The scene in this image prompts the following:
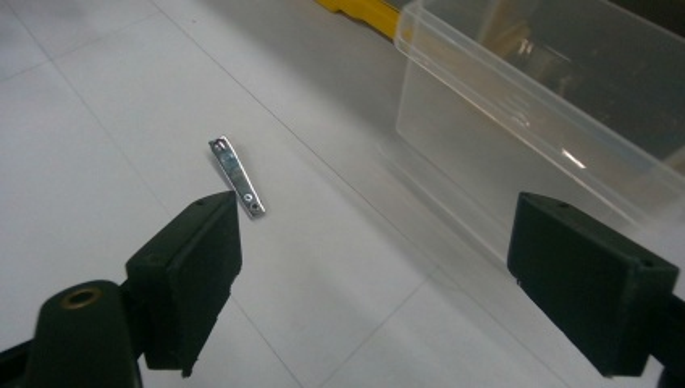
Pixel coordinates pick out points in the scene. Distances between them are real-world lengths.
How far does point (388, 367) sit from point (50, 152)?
24.4 cm

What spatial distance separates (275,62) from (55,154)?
160mm

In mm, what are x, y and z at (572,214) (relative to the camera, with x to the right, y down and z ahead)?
(54, 5, 82)

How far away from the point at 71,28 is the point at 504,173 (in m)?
0.344

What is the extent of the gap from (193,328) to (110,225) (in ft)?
0.552

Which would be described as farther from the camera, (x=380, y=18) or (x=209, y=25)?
(x=209, y=25)

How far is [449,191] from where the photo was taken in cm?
21.7

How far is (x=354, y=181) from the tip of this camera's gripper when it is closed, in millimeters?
108

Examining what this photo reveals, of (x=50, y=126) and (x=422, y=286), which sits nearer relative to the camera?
(x=422, y=286)

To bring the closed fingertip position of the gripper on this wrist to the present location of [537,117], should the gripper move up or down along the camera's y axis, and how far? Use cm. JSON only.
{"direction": "up", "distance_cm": 3.4}

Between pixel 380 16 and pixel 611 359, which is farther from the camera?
pixel 380 16

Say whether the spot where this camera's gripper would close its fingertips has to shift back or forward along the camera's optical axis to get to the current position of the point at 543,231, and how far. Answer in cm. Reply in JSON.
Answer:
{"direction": "back", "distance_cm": 2.8}

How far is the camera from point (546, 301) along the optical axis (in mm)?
83

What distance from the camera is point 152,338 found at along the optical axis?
6.6 centimetres

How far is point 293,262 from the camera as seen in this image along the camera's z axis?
194mm

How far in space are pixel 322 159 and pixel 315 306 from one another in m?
0.092

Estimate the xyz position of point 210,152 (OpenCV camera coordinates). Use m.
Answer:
(-0.085, -0.027, 0.229)

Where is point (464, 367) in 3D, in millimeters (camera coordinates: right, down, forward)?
(60, 85, 170)

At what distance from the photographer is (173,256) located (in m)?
0.065

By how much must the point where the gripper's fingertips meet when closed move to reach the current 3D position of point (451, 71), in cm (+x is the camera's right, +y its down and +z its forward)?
(3.4, -5.4, 2.3)

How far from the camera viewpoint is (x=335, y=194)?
0.705 ft

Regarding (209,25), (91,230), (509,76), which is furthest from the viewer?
(209,25)

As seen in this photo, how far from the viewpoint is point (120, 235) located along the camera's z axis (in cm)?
19.9

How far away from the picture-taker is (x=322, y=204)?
0.212 meters

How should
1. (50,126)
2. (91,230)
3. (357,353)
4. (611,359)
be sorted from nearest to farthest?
(611,359), (357,353), (91,230), (50,126)

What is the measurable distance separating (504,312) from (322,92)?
18.3 cm

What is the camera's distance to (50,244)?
19.5cm
